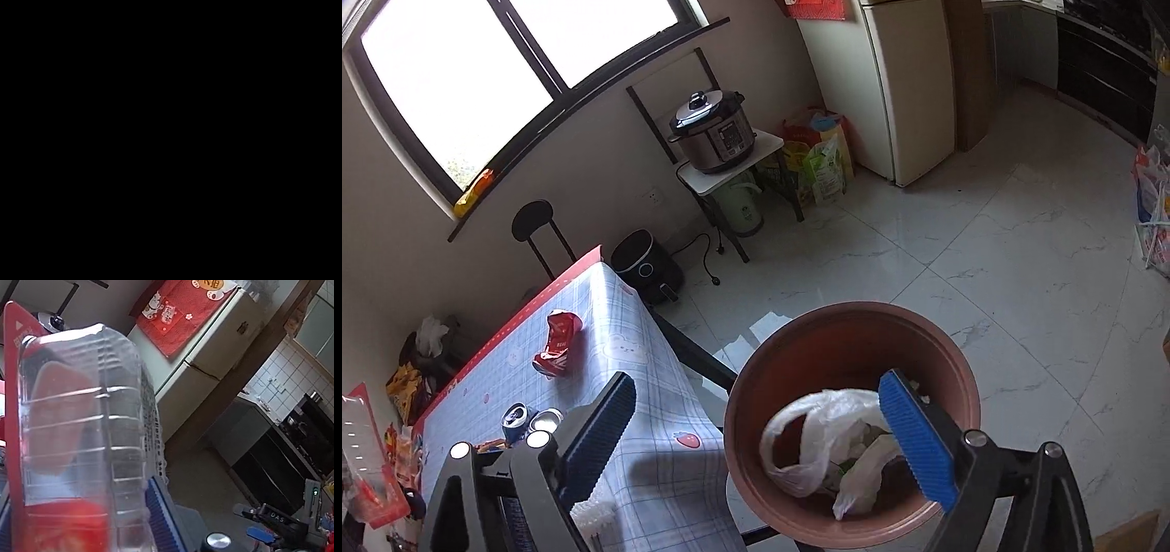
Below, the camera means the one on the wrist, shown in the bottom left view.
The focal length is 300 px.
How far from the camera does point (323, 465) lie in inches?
127.42

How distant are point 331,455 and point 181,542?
3.741 metres

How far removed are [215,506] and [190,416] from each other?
0.976m

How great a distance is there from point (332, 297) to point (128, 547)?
145.17 inches

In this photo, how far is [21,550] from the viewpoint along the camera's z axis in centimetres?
10.2

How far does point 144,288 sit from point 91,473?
74.59 inches

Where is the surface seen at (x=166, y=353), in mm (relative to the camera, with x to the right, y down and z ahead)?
(5, -340, 1643)

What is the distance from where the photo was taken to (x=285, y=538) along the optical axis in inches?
15.83

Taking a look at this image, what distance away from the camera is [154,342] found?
1.691 metres

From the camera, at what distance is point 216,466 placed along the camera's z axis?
3363 mm

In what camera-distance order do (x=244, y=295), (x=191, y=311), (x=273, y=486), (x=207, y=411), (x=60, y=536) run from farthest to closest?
(x=273, y=486) > (x=207, y=411) > (x=191, y=311) > (x=244, y=295) > (x=60, y=536)

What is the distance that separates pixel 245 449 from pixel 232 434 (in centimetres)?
23.3

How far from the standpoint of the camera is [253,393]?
12.393 ft

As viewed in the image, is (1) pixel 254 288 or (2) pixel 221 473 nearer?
(1) pixel 254 288

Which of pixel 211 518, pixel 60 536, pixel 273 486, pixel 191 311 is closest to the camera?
pixel 60 536

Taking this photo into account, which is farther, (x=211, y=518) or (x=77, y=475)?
(x=211, y=518)

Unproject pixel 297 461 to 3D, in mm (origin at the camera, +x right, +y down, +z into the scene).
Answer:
(1461, 480, 3066)

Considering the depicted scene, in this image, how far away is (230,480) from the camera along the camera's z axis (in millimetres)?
3366

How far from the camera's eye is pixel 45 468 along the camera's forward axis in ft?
0.362

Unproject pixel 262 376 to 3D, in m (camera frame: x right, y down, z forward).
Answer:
(1.292, -0.499, 3.834)

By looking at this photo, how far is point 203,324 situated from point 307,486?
1.256 meters

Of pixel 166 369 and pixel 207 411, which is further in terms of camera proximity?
pixel 207 411

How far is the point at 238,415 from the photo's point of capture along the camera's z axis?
11.106ft
